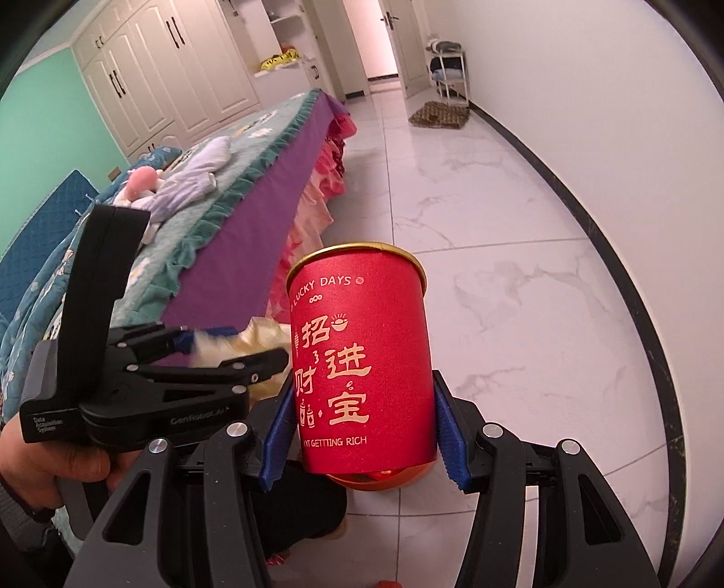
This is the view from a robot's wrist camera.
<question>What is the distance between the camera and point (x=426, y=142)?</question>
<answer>It's about 1489 millimeters away.</answer>
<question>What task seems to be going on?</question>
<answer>Picking up a container with a gripper</answer>
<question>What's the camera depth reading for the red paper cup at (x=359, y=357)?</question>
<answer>I'd say 89 millimeters.</answer>
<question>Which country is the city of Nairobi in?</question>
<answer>Kenya</answer>
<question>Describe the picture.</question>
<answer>In a bedroom with a pale marble-look floor, a black gripper holds up a red can-shaped container with gold Chinese writing, while a hand holds another gripper beside a bed.</answer>
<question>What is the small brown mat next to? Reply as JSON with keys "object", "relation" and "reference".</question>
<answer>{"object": "small brown mat", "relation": "next to", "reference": "white rack"}</answer>
